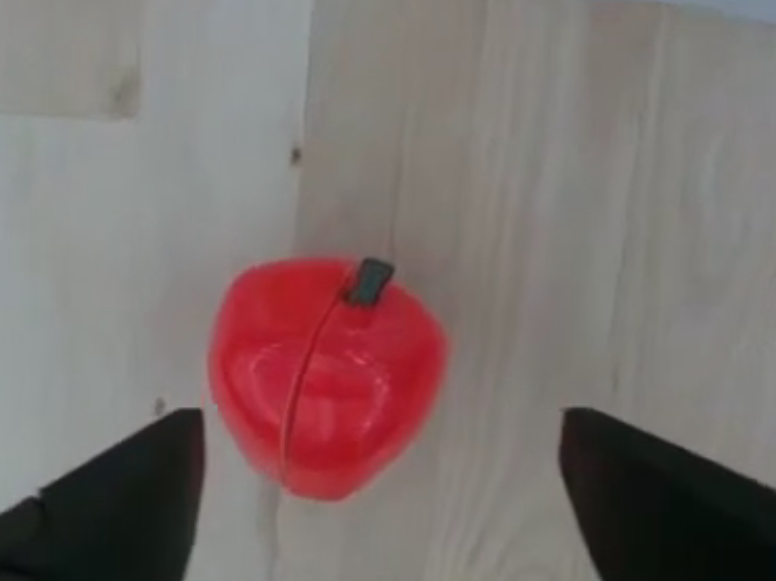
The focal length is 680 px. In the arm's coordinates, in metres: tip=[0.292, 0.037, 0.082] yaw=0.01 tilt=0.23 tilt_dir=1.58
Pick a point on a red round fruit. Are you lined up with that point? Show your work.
Red round fruit: at (327, 375)
Spot straight below the gripper: (373, 386)
Gap right in the picture ≈ -0.010 m
Gap up in the picture ≈ 0.003 m
Picture right, in the arm's axes = (cos(yaw), sin(yaw)) = (cos(0.01), sin(0.01)) = (1.000, 0.010)
Picture up, in the arm's axes = (-sin(yaw), cos(yaw)) = (-0.010, 1.000)
Move = gap right × picture right + gap up × picture up = -0.010 × (1.000, 0.010) + 0.003 × (-0.010, 1.000) = (-0.010, 0.003) m
New position = tip + move = (0.292, 0.037) + (-0.010, 0.003) = (0.282, 0.040) m
Distance to move = √((-0.010)² + 0.003²) = 0.010 m
Lined up (within 0.02 m)? 0.010 < 0.02, so yes
